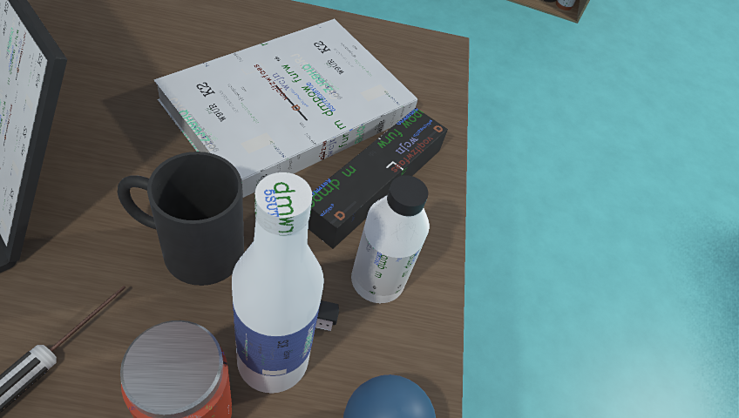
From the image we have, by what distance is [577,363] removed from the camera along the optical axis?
1.265 metres

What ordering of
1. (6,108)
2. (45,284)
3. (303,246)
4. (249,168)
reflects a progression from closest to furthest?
1. (303,246)
2. (6,108)
3. (45,284)
4. (249,168)

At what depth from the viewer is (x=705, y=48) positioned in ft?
6.876

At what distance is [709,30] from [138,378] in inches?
96.28

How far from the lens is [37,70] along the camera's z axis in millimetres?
400

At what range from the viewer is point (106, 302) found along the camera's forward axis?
0.481m

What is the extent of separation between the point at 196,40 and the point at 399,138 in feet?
0.967

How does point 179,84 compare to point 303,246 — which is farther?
point 179,84

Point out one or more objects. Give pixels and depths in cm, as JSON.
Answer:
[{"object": "jar", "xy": [176, 374], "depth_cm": 36.0}, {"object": "box", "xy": [372, 176], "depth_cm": 57.4}, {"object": "book", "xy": [285, 102], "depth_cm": 62.7}, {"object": "bottle", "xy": [277, 287], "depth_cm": 34.5}]

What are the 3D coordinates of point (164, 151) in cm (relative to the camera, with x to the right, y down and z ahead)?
(-21.4, -5.9, 59.8)

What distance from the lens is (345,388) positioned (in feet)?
1.583

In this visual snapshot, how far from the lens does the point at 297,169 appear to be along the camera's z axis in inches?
23.91

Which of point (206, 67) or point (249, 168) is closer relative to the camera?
point (249, 168)

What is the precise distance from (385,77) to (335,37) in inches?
3.44

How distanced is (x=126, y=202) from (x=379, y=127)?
0.938ft

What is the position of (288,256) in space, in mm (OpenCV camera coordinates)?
(-46, 27, 328)

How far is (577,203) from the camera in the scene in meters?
1.545

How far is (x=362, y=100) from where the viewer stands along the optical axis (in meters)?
0.648
